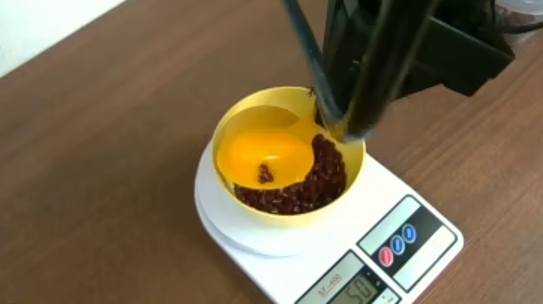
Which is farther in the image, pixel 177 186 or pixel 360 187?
pixel 177 186

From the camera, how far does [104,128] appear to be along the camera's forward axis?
0.51 meters

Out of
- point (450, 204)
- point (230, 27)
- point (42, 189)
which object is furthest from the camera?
point (230, 27)

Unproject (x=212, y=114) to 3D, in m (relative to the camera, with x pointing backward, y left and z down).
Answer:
(-0.510, 0.062, -0.039)

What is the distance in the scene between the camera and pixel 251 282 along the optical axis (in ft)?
1.34

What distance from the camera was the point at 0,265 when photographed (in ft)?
1.41

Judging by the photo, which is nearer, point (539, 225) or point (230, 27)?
point (539, 225)

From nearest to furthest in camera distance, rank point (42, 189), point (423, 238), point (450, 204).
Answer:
point (423, 238), point (450, 204), point (42, 189)

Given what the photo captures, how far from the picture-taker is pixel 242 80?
0.53 m

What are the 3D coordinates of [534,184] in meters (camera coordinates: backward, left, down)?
(-0.443, -0.239, 0.030)

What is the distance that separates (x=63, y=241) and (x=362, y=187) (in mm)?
274

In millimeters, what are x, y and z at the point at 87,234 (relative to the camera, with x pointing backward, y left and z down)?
(-441, 169, 76)

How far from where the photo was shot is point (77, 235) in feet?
1.45

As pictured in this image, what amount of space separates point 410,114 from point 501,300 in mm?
195

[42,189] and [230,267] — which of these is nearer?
[230,267]

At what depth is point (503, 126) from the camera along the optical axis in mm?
480

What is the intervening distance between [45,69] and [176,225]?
10.35 inches

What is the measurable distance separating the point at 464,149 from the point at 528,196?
0.233ft

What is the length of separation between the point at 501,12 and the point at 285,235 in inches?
12.51

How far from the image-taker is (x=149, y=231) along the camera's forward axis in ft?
1.44

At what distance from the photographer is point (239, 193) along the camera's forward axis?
15.17 inches

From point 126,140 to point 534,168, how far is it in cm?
39.6

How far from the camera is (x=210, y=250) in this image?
0.43 m
